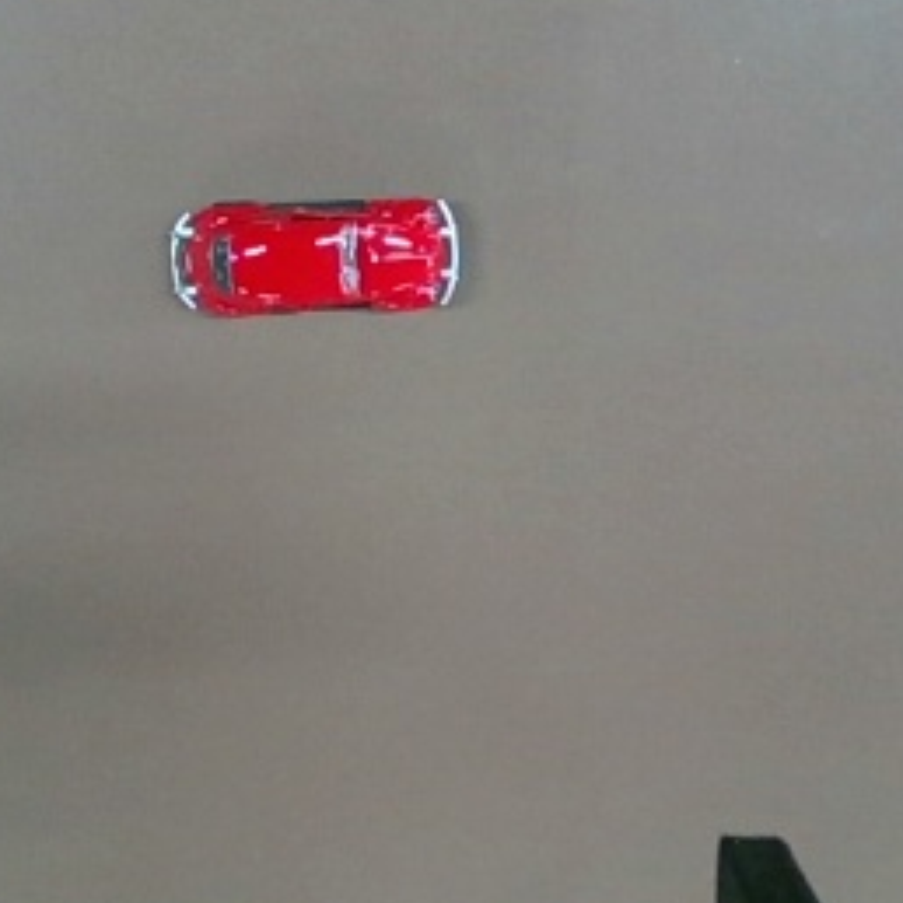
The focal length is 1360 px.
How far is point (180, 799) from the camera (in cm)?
61.2
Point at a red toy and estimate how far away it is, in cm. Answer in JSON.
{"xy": [309, 253], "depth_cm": 53.7}
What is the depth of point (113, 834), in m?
0.62
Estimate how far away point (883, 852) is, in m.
0.61
